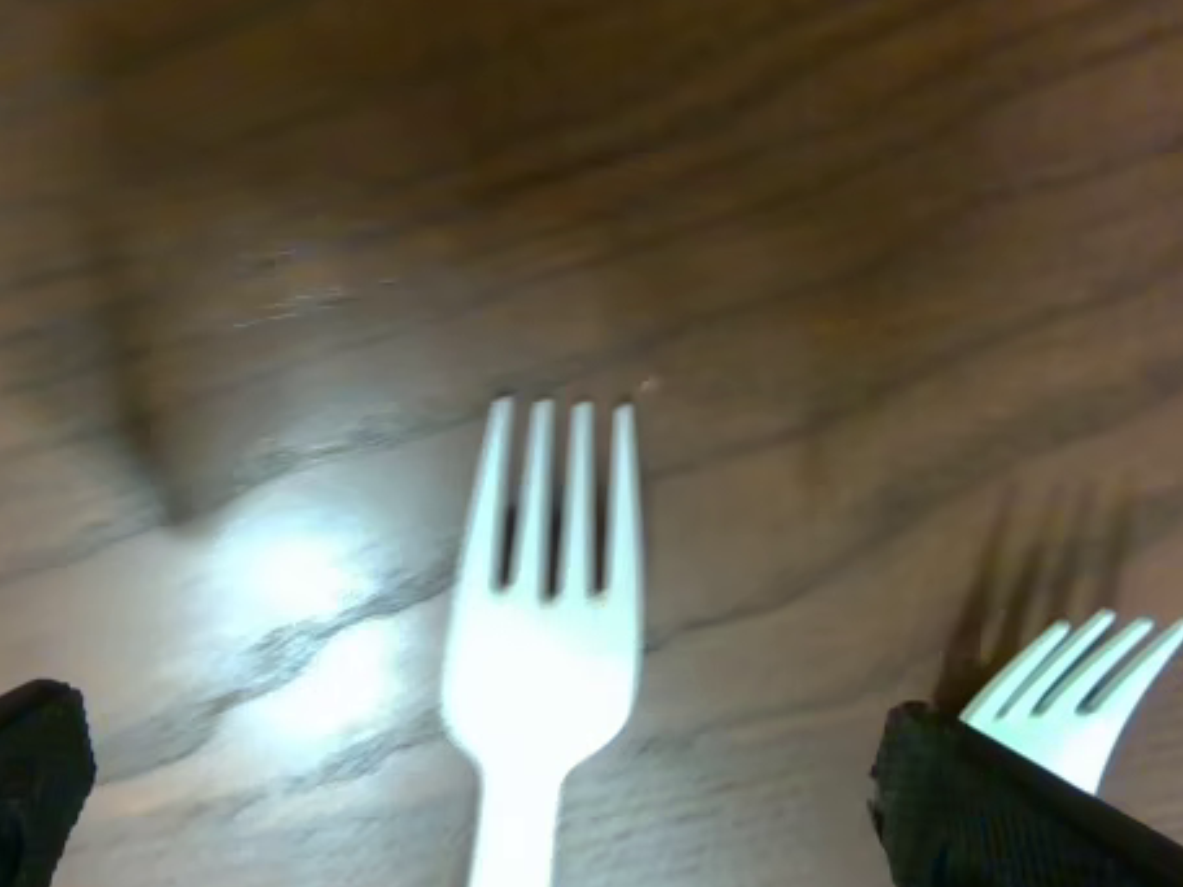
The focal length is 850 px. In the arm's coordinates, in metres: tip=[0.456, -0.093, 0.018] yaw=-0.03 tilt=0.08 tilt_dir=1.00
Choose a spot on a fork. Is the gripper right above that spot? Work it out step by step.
Fork: at (543, 639)
Spot straight below the gripper: (466, 625)
Gap right in the picture ~ 0.011 m
Gap up in the picture ~ -0.003 m
Picture right, in the arm's axes = (cos(yaw), sin(yaw)) = (cos(-0.03), sin(-0.03)) = (1.000, -0.030)
Picture up, in the arm's axes = (-sin(yaw), cos(yaw)) = (0.030, 1.000)
Move = gap right * picture right + gap up * picture up = 0.011 * (1.000, -0.030) + (-0.003) * (0.030, 1.000) = (0.011, -0.003) m
New position = tip + move = (0.456, -0.093) + (0.011, -0.003) = (0.467, -0.096) m
Distance to move = sqrt(0.011**2 + (-0.003)**2) = 0.011 m
Lined up (within 0.02 m)? 0.011 < 0.02, so yes
